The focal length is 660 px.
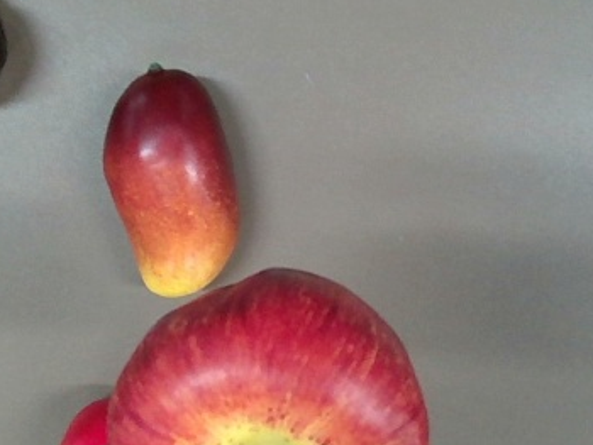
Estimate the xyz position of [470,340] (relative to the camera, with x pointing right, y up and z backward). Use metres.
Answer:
(0.109, -0.074, -0.405)

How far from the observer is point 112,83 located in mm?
382

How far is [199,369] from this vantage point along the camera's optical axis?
0.129 metres

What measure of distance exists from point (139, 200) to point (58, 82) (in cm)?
9.9

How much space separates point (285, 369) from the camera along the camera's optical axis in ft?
0.418

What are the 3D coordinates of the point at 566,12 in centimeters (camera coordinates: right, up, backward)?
(15.7, 12.2, -38.0)

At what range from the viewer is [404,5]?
378mm

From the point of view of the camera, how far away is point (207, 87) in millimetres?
382

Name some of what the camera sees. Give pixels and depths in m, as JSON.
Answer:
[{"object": "apple", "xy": [270, 439], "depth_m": 0.128}]

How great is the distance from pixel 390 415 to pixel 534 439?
33.1 cm

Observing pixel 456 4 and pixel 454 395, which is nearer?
pixel 456 4

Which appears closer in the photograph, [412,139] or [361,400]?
[361,400]

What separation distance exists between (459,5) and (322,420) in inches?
12.33

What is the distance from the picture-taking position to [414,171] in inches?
15.39

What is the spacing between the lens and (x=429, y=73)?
0.384 meters

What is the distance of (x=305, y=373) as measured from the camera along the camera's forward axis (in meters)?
0.128

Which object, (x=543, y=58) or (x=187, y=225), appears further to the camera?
(x=543, y=58)

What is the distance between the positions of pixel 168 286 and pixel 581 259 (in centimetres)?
24.9
